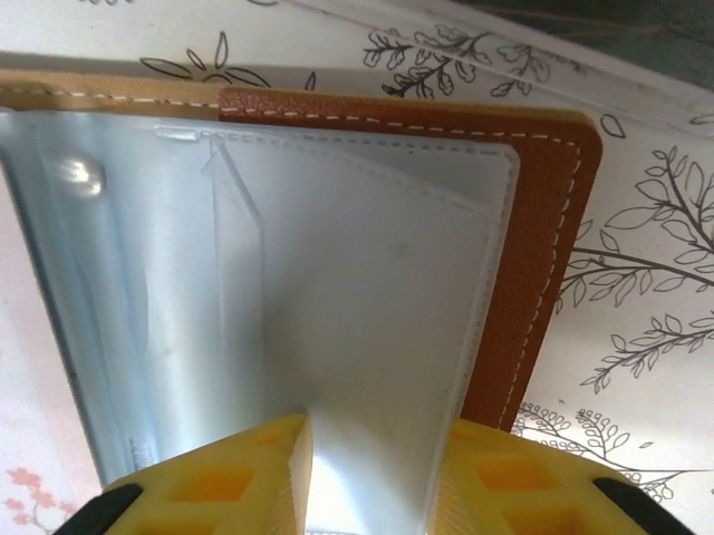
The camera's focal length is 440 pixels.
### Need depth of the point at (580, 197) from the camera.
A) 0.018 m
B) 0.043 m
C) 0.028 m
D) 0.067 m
D)

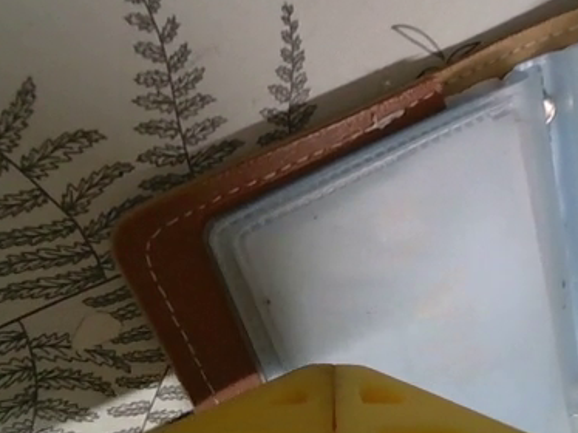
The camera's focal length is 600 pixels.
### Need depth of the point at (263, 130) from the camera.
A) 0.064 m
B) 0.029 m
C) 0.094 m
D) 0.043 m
C)

